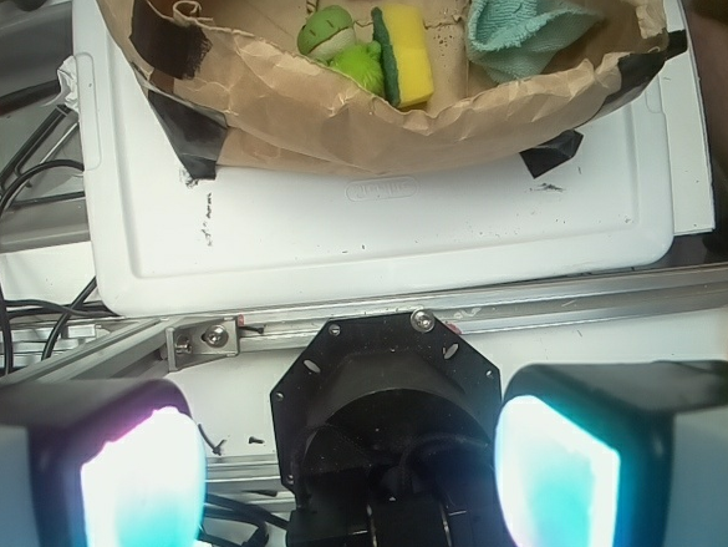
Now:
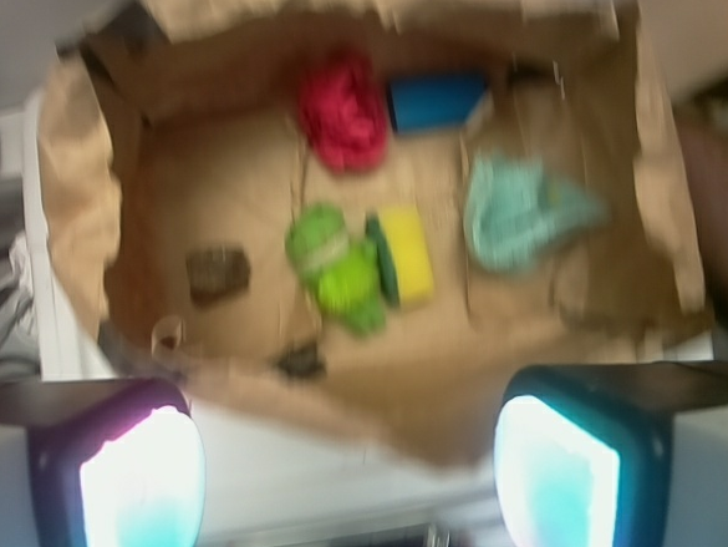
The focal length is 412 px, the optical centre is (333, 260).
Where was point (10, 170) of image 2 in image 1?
out of view
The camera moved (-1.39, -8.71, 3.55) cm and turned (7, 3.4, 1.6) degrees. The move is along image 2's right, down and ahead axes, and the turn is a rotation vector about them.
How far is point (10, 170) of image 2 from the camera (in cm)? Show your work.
Same point in image 1: out of view, so can't triangulate
Depth by eye ≈ 22.1 cm
